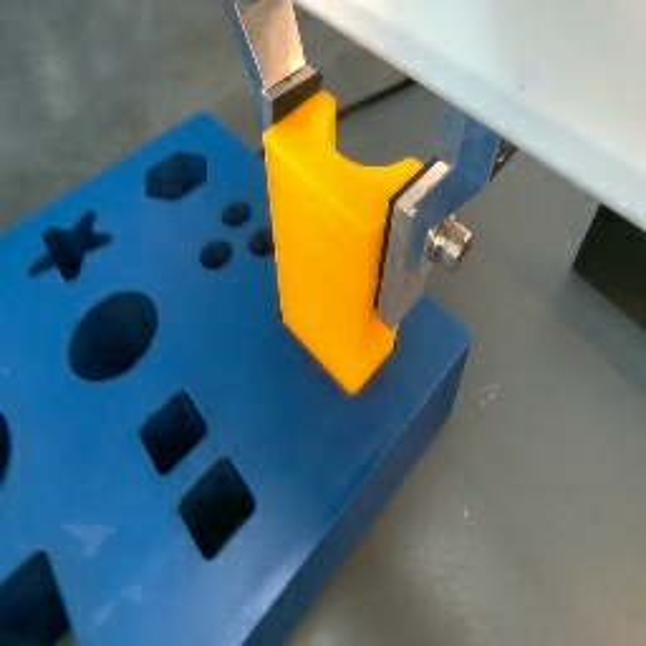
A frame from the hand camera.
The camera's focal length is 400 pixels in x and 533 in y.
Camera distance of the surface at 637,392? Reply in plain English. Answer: Close to 215 millimeters.
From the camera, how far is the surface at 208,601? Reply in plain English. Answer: Maybe 132 millimeters.
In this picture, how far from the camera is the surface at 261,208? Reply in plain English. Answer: Maybe 231 millimeters.
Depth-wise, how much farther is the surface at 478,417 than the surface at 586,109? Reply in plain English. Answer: Approximately 152 millimeters.
